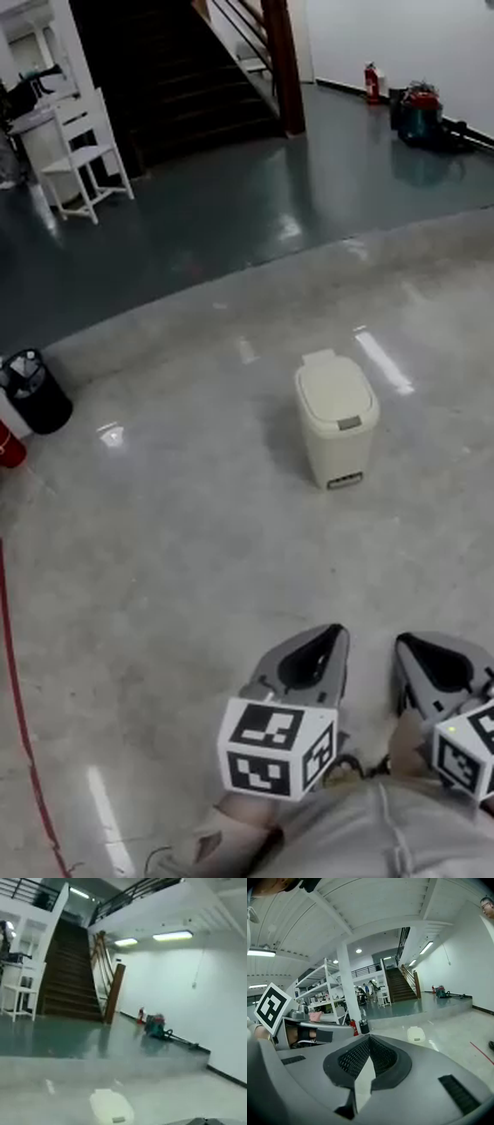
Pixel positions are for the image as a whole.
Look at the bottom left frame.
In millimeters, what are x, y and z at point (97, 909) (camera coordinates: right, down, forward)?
(-1214, -3681, 7248)

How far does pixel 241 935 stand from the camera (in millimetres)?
2668

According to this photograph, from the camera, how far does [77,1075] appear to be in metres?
1.708

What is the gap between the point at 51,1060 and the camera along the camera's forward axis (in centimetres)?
159.9

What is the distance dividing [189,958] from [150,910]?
131.0cm

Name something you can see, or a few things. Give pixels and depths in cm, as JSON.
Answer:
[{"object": "trash bin", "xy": [111, 1112], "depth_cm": 80.6}]

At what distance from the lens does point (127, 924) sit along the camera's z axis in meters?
4.546

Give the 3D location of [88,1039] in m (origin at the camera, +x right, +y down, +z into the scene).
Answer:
(-0.471, 0.488, 2.384)

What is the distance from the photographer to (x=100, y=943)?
539.5 cm

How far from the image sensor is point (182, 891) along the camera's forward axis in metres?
2.607

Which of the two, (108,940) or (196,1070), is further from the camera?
(108,940)

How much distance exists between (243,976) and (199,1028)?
1.282m

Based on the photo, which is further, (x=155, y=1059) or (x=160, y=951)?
(x=160, y=951)

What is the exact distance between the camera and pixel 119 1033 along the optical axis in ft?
10.118

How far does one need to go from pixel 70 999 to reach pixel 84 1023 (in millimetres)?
831

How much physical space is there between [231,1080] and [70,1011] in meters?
3.214

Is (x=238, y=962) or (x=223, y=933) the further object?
(x=223, y=933)

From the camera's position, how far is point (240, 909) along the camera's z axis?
2.204 metres
